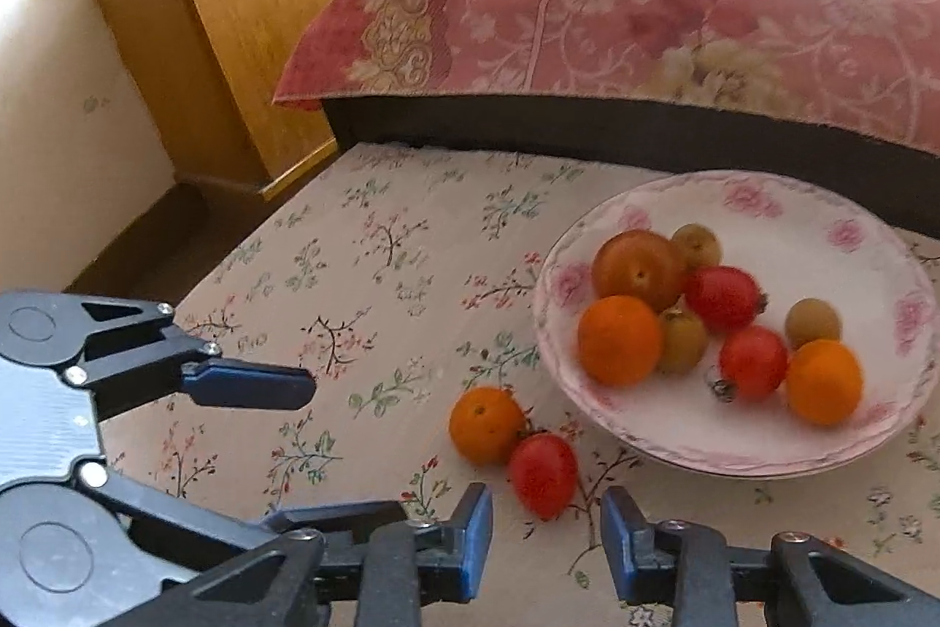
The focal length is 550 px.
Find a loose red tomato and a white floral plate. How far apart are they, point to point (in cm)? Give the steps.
Loose red tomato: pixel (544, 475), depth ≈ 19.5 cm
White floral plate: pixel (898, 245), depth ≈ 21.4 cm
Offset in the image plane ≈ 19.4 cm
Depth offset = 21.4 − 19.5 = 1.9 cm
Distance = √(offset in the image plane² + depth offset²) = √(19.4² + 1.9²) = 19.5 cm
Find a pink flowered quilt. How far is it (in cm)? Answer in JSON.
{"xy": [759, 26], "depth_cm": 24.2}
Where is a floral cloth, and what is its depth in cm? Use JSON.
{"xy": [394, 245], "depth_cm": 33.6}
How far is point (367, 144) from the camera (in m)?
0.441
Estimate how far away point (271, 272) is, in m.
0.346
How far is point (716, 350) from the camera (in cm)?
22.8
